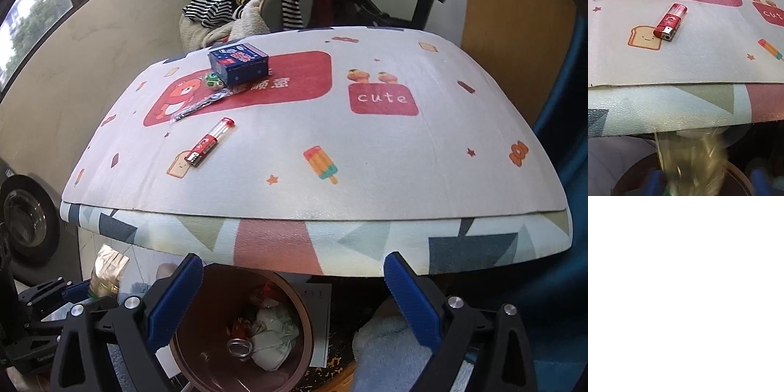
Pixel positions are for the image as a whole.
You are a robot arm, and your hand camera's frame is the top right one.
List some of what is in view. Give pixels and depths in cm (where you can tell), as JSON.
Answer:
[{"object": "red lighter", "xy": [670, 22], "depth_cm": 26.6}, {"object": "blurred gold-and-green packet", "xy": [693, 192]}]

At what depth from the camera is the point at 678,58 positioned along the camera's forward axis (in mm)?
245

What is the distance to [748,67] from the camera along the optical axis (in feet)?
0.879

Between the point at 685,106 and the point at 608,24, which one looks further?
the point at 608,24

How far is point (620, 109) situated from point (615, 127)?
0.69 inches

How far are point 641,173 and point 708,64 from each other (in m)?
0.204

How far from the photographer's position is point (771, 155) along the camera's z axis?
78.8 centimetres

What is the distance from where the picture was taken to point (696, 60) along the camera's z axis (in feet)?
0.822

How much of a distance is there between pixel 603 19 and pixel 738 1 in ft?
0.851

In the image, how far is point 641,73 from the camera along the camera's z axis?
219 mm

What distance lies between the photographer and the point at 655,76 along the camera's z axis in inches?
8.70

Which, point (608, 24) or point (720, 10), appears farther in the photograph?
point (720, 10)

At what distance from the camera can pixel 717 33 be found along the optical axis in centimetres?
29.4

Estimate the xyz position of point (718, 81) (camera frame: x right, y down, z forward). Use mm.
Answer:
(36, -18, 239)

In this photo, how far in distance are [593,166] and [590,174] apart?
0.027 metres

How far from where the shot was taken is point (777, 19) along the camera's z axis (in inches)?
15.30

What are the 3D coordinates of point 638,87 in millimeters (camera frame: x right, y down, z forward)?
(-47, -11, 209)

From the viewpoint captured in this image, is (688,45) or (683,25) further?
(683,25)
